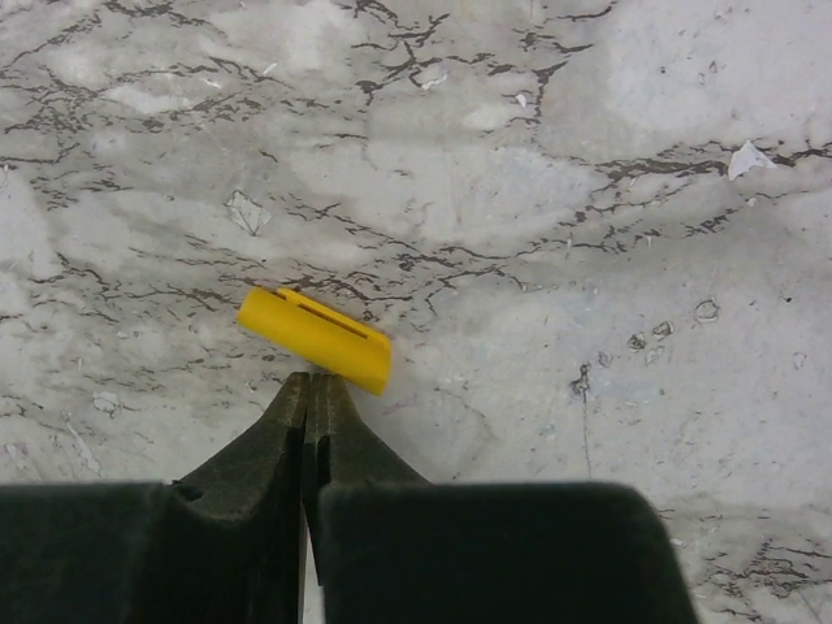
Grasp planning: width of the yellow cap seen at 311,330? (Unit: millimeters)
15 millimeters.
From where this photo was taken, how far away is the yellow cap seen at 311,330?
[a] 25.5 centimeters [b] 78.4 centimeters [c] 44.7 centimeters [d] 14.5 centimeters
[d] 14.5 centimeters
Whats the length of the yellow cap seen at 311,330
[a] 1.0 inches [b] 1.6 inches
[b] 1.6 inches
